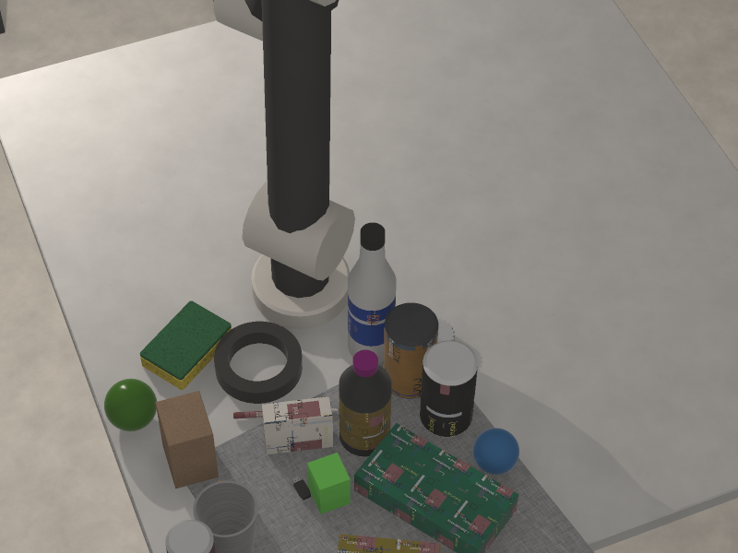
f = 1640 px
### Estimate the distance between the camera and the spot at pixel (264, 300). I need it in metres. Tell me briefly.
Looks like 2.13 m.

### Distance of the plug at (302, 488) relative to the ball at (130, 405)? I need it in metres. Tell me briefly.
0.23 m or so.

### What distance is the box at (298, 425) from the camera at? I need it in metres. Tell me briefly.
Close to 1.98 m.

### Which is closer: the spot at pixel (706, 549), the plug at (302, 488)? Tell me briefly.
The plug at (302, 488) is closest.

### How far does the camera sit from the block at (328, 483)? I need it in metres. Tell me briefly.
1.93 m, roughly.

